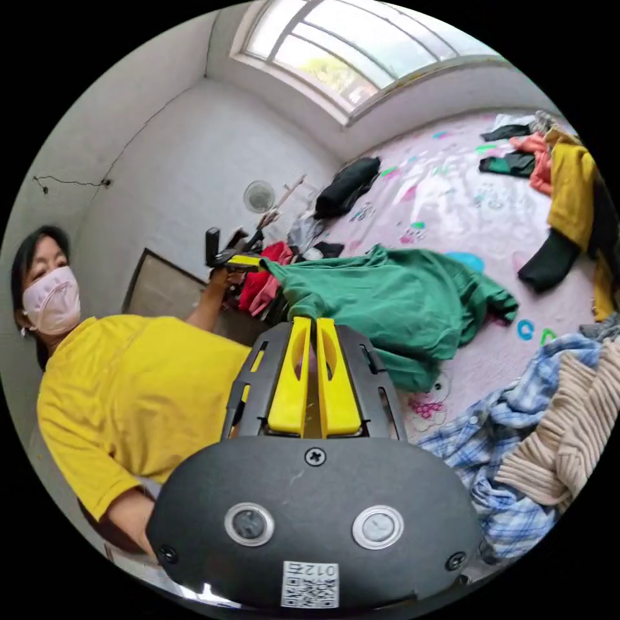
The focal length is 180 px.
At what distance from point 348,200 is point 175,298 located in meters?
2.775

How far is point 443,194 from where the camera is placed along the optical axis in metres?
0.635

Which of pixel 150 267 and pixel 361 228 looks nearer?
pixel 361 228

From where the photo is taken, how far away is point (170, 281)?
2301mm

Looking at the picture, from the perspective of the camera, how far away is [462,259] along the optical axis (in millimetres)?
452

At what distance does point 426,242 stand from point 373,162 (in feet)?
4.357

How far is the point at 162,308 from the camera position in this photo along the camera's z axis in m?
2.363

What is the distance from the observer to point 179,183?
1.840 m

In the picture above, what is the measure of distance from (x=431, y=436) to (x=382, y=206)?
1.228 meters

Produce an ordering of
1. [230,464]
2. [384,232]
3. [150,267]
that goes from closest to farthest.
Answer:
[230,464]
[384,232]
[150,267]

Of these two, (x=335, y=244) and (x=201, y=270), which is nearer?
(x=335, y=244)

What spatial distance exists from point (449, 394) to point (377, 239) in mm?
794

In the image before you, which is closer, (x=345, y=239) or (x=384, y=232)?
(x=384, y=232)

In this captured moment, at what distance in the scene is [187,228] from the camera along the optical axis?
2171 millimetres

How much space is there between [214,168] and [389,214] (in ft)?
8.899

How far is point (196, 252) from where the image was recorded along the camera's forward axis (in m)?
2.362

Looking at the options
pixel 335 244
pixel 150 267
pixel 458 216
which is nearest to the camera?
pixel 458 216

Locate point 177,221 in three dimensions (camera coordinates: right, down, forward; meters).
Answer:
(-1.927, -1.394, 2.057)

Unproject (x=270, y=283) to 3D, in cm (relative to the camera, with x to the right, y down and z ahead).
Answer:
(-21.3, -18.3, 99.9)

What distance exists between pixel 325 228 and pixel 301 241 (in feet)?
0.862

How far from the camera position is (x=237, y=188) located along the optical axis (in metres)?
2.266

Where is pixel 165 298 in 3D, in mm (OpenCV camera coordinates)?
(-2260, -278, 2345)

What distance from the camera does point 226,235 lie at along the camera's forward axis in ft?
8.107
